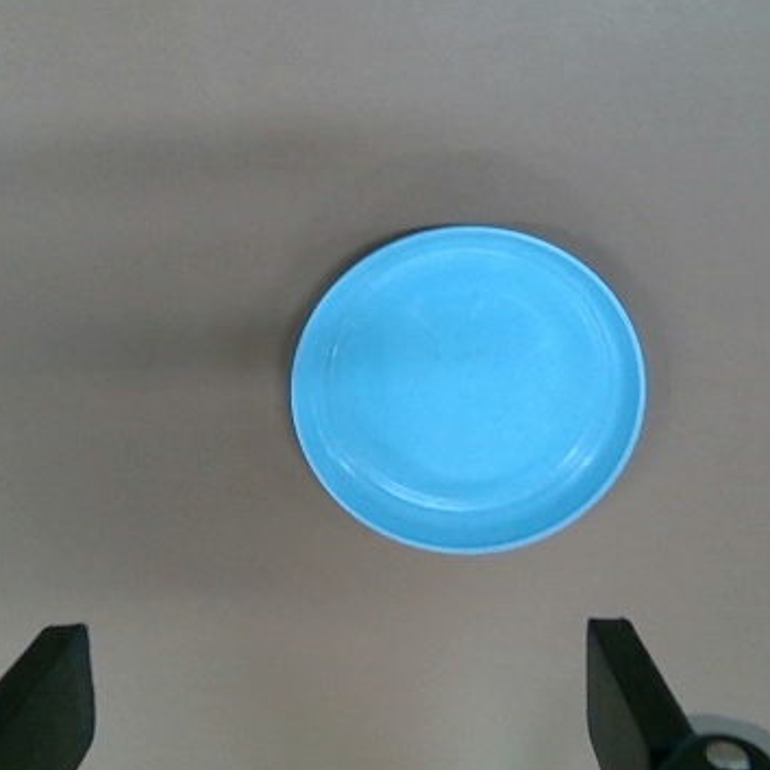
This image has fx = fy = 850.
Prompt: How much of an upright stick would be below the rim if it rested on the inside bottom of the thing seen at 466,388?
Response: approx. 0.7 inches

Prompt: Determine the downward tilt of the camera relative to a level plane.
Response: approx. 68 deg

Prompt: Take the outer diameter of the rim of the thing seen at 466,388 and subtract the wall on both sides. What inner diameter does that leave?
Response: approx. 7.3 inches

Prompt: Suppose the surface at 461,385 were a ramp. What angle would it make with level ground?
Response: approx. 1 deg

